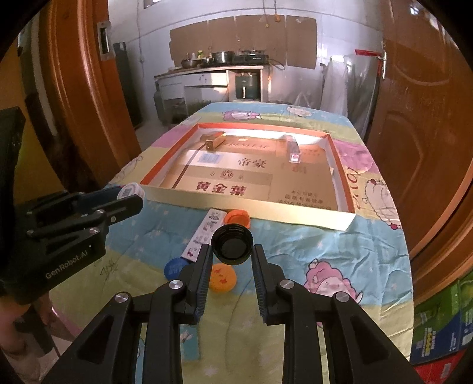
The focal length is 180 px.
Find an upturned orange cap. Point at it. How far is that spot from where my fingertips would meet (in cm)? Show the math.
Where the fingertips would meet: at (234, 252), depth ≈ 12.9 cm
Upturned orange cap: at (236, 217), depth ≈ 22.1 cm
Ahead = object depth - fingertip depth = 22.1 - 12.9 = 9.2 cm
Right of the fingertips ≈ 0.3 cm
Down from the fingertips ≈ -1.8 cm
Straight-line distance = sqrt(ahead^2 + right^2 + down^2) = sqrt(9.2^2 + 0.3^2 + (-1.8)^2) = 9.4 cm
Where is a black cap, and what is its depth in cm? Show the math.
Position in the image: (233, 243)
Opposite edges: (232, 223), (232, 265)
Size in pixels = 265 - 223 = 42 px
Actual size ≈ 3.0 cm
Distance = focal length * actual size / size in pixels = 180 * 3.0 / 42 = 12.9 cm
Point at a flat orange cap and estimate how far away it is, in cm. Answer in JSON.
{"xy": [223, 278], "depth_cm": 16.7}
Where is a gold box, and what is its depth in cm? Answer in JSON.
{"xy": [214, 142], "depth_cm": 34.7}
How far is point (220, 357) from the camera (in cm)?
11.9
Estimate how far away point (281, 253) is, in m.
0.192
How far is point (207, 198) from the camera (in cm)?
22.7
